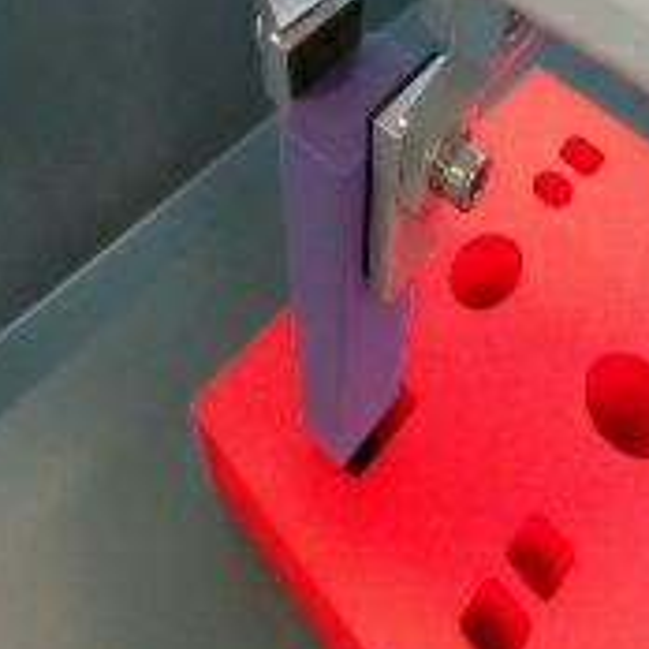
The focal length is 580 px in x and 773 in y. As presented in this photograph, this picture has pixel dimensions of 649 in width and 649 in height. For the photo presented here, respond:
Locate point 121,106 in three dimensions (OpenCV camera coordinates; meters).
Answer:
(-0.105, -0.084, 0.301)

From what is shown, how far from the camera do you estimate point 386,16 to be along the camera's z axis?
0.41 m

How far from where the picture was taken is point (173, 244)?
320 mm

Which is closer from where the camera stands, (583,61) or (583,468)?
(583,468)

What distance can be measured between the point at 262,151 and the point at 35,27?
0.13 metres

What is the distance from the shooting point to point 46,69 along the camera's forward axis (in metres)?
0.27

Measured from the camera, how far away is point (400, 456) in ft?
0.69

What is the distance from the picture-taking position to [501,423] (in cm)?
21.4

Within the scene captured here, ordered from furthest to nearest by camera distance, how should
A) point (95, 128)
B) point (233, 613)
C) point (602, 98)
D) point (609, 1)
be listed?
point (602, 98) → point (95, 128) → point (233, 613) → point (609, 1)

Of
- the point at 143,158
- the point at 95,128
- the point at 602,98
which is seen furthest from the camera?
the point at 602,98

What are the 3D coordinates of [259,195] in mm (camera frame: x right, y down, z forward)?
(-38, -55, 336)

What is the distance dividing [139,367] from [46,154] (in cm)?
9.0

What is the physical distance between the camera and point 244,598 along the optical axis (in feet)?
0.77

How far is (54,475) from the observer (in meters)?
0.26

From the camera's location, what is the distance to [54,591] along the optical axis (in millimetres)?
235

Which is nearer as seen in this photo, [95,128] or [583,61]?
[95,128]

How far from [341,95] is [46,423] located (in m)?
0.21

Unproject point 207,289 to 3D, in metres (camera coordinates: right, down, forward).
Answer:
(-0.062, -0.014, 0.306)

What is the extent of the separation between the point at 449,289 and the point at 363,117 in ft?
0.42

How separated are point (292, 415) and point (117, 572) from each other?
9.3 centimetres

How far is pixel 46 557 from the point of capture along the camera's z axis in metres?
0.24

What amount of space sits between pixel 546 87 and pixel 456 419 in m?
0.16

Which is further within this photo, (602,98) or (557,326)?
(602,98)
